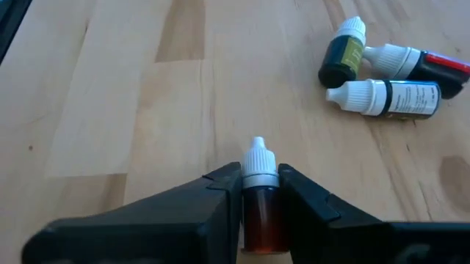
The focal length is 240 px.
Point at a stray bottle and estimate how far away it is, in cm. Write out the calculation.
Location: (397, 99)
Edges: (382, 116), (383, 81)
Size in pixels = √((383 - 382)² + (116 - 81)²) = 35 px
Real size ≈ 1.5 cm
Depth = focal length · real size / size in pixels = 240 · 1.5 / 35 = 10.3 cm
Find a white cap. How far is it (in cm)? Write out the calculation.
Location: (258, 167)
Edges: (243, 162), (275, 161)
Size in pixels = √((275 - 243)² + (162 - 161)²) = 32 px
Real size ≈ 1.2 cm
Depth = focal length · real size / size in pixels = 240 · 1.2 / 32 = 9.0 cm
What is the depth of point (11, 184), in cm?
10.0
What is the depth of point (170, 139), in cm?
10.6
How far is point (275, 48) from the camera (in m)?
0.126
